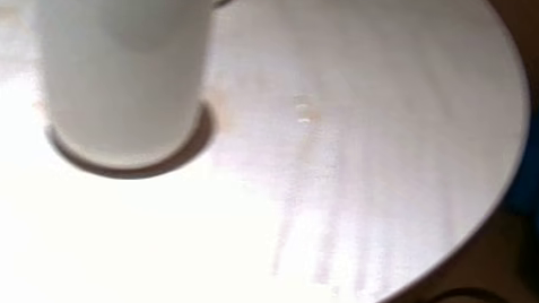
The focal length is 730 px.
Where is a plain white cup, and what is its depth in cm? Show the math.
Pixel: (102, 45)
Opposite edges: (35, 27), (209, 27)
Apparent size = 209 - 35 = 174 px
Real size ≈ 6.8 cm
Distance from the camera = focal length * real size / apparent size = 730 * 6.8 / 174 = 28.5 cm
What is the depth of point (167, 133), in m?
0.31
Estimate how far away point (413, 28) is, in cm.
45.5
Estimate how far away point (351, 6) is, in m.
0.47
